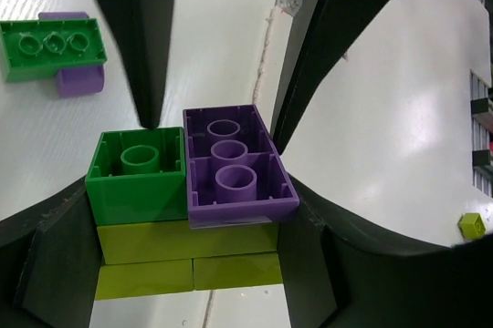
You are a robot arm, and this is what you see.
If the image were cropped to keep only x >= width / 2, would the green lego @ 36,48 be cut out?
yes

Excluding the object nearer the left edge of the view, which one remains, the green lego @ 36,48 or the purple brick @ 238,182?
the purple brick

